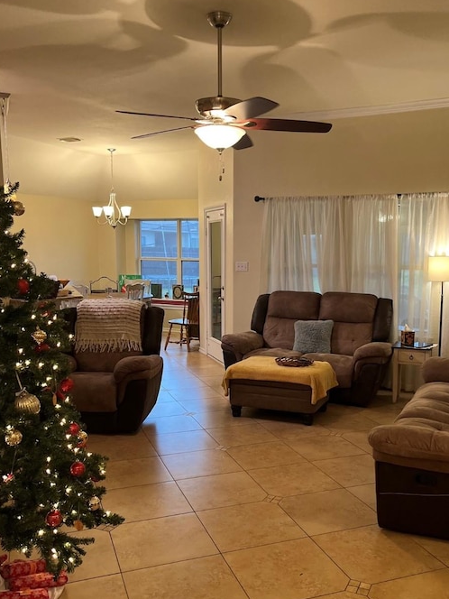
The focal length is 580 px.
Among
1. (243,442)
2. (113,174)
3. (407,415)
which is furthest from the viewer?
(113,174)

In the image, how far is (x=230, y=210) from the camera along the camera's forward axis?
6.90 m

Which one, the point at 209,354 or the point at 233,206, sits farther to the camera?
the point at 209,354

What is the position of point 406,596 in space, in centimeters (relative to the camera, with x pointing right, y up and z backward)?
(81, -132, -248)

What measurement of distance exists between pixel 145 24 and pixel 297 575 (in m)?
3.41

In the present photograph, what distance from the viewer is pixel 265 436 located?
4.68 m

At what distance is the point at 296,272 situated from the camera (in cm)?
647

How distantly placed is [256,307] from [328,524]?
3.40 metres

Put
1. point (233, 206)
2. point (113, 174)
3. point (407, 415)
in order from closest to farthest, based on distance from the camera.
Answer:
point (407, 415) → point (233, 206) → point (113, 174)

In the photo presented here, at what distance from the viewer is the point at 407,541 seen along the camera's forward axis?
2.95 metres

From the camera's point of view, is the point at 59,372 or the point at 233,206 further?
the point at 233,206

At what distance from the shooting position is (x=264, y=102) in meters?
3.30

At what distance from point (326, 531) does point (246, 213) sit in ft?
14.1

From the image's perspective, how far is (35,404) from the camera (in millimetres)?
2273

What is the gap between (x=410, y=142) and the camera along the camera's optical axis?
583cm

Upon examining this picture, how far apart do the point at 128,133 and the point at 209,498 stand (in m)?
5.24

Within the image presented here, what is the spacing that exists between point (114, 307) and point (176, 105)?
87.7 inches

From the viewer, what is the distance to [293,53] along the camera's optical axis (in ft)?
14.3

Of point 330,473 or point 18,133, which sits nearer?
point 330,473

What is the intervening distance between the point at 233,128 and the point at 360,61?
1.47 metres

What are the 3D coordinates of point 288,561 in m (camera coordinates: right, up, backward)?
(0.32, -1.29, -2.78)

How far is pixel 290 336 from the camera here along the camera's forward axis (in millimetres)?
6045

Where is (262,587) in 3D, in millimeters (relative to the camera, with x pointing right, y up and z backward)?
(175, -1317, -2576)
